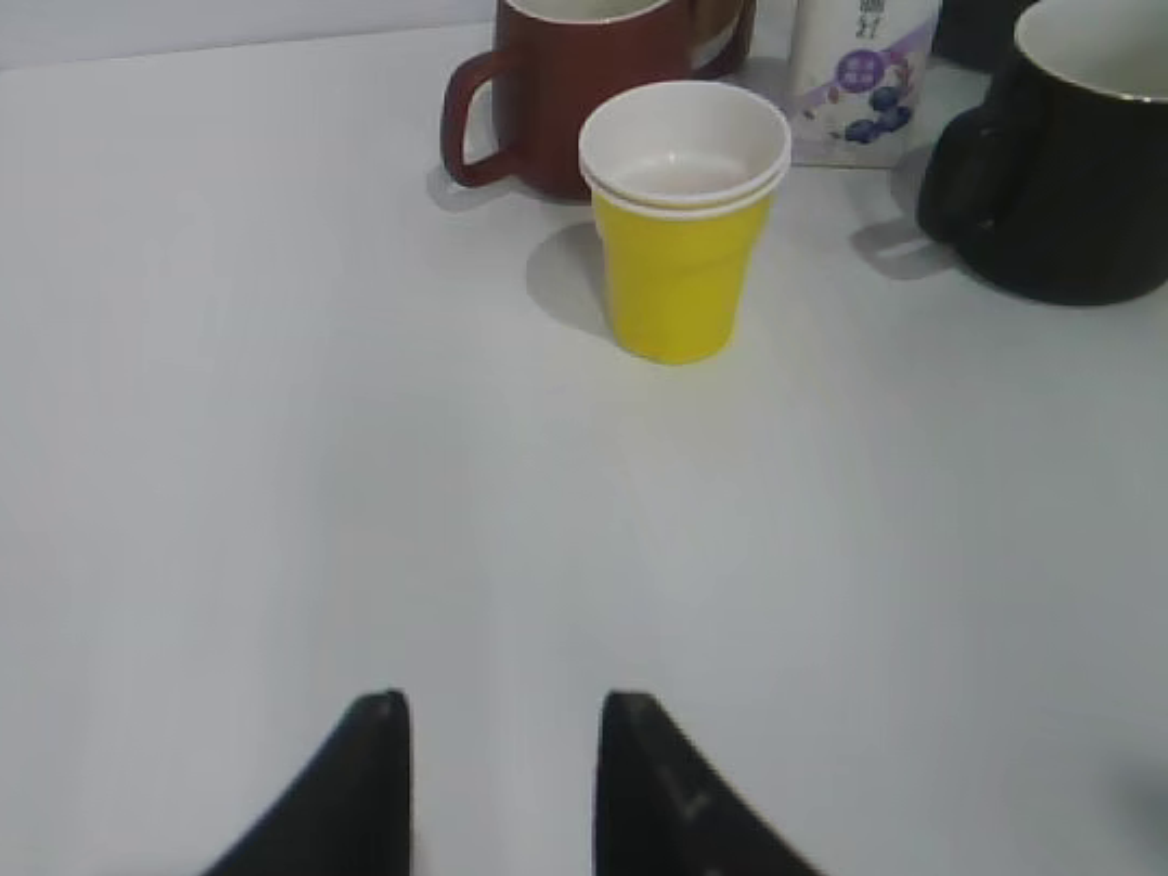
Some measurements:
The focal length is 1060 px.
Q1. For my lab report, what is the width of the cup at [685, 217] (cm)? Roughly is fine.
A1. about 6 centimeters

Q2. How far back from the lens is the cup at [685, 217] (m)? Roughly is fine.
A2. about 0.35 meters

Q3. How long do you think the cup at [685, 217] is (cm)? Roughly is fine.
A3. about 10 centimeters

